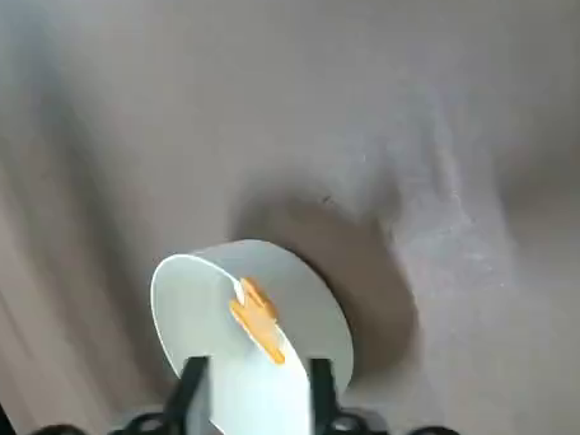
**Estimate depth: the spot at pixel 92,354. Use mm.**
536 millimetres.

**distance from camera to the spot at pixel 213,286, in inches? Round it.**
11 inches.

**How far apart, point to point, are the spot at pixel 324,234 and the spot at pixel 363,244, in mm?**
21 millimetres.

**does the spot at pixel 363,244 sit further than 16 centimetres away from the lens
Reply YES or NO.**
YES.

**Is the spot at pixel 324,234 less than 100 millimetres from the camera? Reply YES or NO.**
NO.

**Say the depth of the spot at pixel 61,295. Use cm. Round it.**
53 centimetres.

